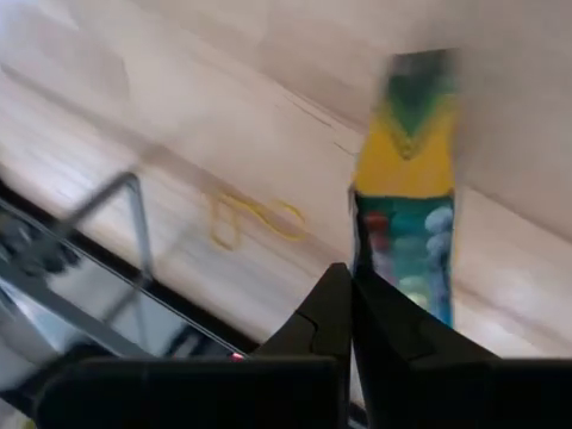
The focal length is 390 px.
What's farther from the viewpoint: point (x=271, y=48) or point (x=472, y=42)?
point (x=271, y=48)

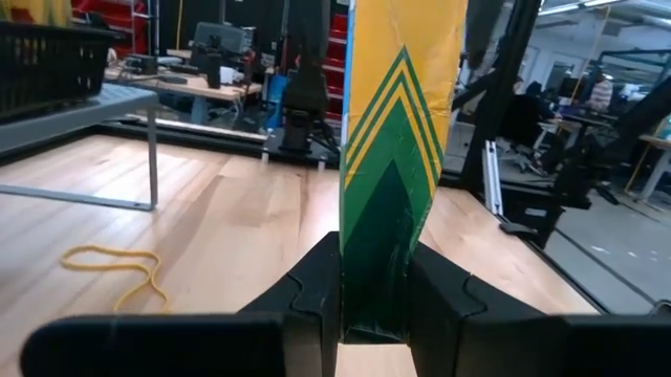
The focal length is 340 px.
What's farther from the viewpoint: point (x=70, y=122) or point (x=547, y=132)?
point (x=547, y=132)

